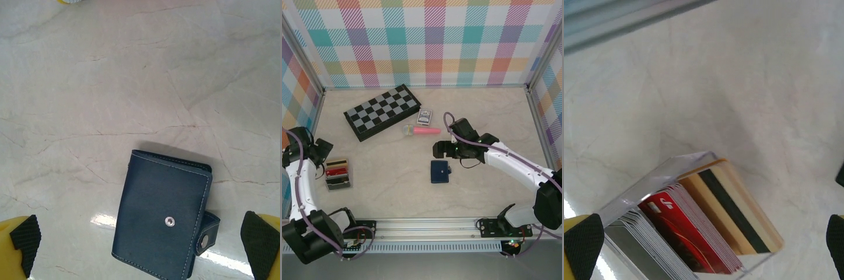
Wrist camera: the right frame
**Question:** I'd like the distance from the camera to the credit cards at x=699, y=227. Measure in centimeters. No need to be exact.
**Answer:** 16 cm

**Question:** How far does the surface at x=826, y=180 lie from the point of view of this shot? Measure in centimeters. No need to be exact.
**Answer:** 27 cm

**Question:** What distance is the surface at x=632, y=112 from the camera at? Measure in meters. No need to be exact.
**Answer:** 0.21 m

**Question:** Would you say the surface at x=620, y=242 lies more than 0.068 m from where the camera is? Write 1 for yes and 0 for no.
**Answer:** 1

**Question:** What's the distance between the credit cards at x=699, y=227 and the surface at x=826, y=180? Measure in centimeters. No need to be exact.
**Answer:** 18 cm

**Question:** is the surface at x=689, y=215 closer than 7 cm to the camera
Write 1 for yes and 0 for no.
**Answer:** 0

